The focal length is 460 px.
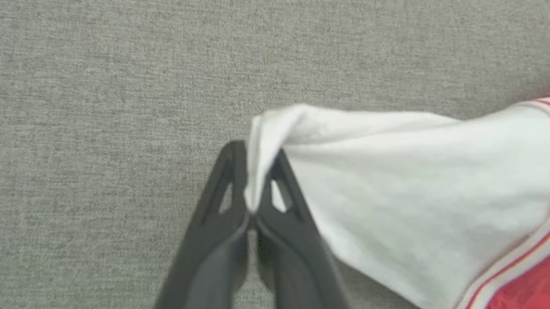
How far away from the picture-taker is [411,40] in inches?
8.45

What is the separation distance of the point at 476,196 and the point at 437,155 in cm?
1.9

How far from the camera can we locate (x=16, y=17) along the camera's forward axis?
0.165 m

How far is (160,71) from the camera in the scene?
0.575 feet

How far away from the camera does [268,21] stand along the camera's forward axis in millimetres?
196

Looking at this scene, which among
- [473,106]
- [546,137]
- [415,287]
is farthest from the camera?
[473,106]

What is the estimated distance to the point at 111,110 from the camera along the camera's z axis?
0.166 metres

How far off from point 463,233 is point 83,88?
0.141 meters

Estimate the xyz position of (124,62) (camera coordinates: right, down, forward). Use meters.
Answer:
(-0.059, -0.036, 0.172)

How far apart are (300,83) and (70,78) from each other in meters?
0.092

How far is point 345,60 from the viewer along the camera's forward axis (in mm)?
201

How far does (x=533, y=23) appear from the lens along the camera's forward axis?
24.2 centimetres

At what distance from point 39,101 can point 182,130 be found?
0.054 meters

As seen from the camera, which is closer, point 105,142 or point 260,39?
point 105,142

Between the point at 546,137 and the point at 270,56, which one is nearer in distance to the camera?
the point at 546,137

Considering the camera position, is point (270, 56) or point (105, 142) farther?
point (270, 56)

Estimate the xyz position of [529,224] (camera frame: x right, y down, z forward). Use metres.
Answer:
(0.078, 0.021, 0.149)

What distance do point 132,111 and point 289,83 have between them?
0.214ft

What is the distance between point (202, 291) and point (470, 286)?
0.127 metres

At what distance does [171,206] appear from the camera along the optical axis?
16.3 centimetres

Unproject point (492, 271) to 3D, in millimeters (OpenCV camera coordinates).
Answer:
(73, 39, 162)

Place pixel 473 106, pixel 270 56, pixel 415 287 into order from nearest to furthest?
pixel 415 287 → pixel 270 56 → pixel 473 106

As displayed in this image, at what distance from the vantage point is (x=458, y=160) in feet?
0.446
